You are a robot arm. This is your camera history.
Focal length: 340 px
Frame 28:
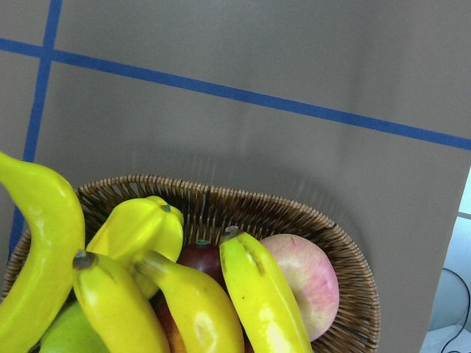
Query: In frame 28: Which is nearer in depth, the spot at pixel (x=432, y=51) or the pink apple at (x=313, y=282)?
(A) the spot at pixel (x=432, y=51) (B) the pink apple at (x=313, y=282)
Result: B
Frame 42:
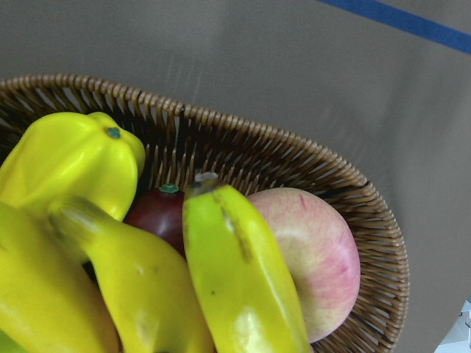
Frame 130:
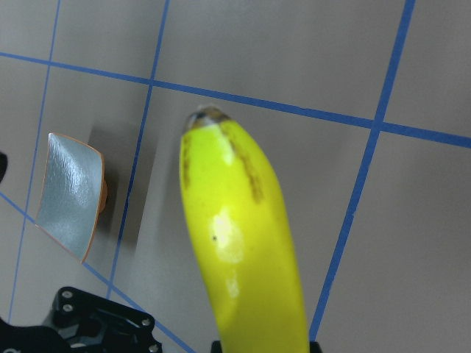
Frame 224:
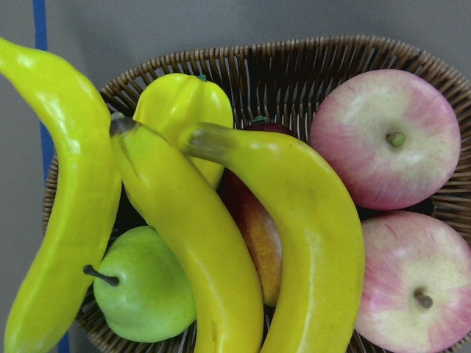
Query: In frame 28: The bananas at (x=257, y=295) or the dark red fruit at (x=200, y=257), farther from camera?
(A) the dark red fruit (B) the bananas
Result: A
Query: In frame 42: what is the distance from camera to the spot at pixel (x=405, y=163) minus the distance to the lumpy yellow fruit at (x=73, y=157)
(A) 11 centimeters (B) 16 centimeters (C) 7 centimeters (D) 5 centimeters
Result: C
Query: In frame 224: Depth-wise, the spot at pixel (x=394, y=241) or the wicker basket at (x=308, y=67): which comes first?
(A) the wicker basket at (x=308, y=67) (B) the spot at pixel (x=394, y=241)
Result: B
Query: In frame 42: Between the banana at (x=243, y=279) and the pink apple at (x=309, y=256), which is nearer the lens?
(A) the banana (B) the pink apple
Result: A
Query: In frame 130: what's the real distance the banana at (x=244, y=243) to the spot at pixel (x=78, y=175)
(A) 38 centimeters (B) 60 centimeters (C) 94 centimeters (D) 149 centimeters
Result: B
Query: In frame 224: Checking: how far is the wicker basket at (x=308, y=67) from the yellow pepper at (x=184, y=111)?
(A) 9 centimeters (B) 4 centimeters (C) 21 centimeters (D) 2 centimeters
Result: A
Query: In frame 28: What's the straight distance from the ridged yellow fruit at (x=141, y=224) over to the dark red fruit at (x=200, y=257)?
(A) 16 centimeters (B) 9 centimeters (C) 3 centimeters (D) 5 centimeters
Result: D
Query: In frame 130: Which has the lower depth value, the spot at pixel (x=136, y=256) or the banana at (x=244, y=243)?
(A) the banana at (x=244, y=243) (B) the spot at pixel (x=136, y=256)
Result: A
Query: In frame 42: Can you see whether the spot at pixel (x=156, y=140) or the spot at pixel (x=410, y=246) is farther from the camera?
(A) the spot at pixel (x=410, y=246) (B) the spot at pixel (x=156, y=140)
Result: A
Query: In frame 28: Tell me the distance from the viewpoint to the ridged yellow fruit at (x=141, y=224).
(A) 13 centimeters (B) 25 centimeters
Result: B
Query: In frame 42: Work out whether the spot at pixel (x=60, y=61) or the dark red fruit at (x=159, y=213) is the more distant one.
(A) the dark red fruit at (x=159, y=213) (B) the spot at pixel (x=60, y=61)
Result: B
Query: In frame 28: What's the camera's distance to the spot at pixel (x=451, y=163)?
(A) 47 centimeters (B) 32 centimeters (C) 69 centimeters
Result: B
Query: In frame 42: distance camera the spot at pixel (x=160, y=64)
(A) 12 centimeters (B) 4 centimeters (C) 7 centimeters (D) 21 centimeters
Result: D
